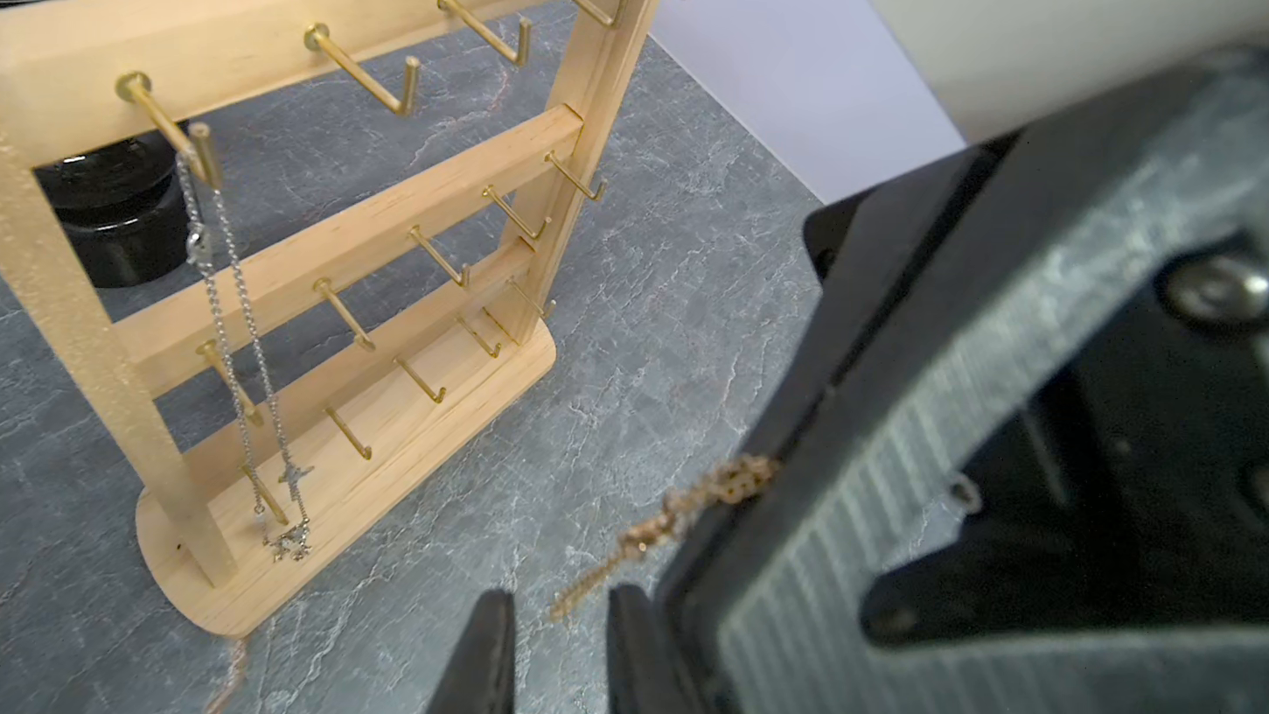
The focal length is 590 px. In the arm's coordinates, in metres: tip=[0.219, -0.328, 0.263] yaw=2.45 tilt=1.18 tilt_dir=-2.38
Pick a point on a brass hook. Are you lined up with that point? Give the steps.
Brass hook: at (318, 44)
Where the gripper would land if it went straight down: (551, 620)
Error right in the picture: about -0.062 m
Error up in the picture: about 0.107 m
Picture right, in the arm's axes = (cos(yaw), sin(yaw)) = (cos(2.45), sin(2.45)) = (-0.770, 0.638)
Picture up, in the arm's axes = (-sin(yaw), cos(yaw)) = (-0.638, -0.770)
Move = error right * picture right + error up * picture up = -0.062 * (-0.770, 0.638) + 0.107 * (-0.638, -0.770) = (-0.021, -0.122) m
New position = tip + move = (0.219, -0.328) + (-0.021, -0.122) = (0.198, -0.450) m
Length of the move = sqrt((-0.021)^2 + (-0.122)^2) = 0.124 m
Lined up (within 0.02 m)? 0.124 >= 0.02, so no
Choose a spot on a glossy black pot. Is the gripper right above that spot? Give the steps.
Glossy black pot: at (115, 193)
Where the gripper would land if it went straight down: (551, 620)
Error right in the picture: about -0.197 m
Error up in the picture: about 0.216 m
Picture right, in the arm's axes = (cos(yaw), sin(yaw)) = (cos(2.45), sin(2.45)) = (-0.770, 0.638)
Picture up, in the arm's axes = (-sin(yaw), cos(yaw)) = (-0.638, -0.770)
Move = error right * picture right + error up * picture up = -0.197 * (-0.770, 0.638) + 0.216 * (-0.638, -0.770) = (0.014, -0.292) m
New position = tip + move = (0.219, -0.328) + (0.014, -0.292) = (0.233, -0.620) m
Length of the move = sqrt(0.014^2 + (-0.292)^2) = 0.292 m
Lined up (within 0.02 m)? 0.292 >= 0.02, so no
